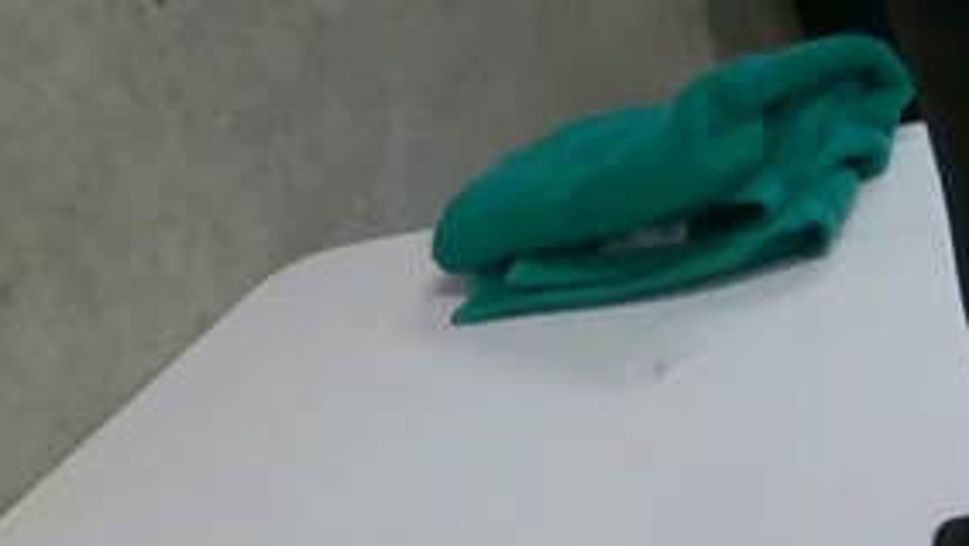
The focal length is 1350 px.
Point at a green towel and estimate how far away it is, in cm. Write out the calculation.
Position in the image: (640, 200)
Endpoints: (435, 247), (894, 126)
Apparent size = √((894 − 435)² + (247 − 126)²) = 475 px
Real size ≈ 24.5 cm
Depth = focal length × real size / apparent size = 1350 × 24.5 / 475 = 69.6 cm
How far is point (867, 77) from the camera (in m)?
0.67
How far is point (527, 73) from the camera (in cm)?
131.1
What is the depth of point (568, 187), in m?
0.67
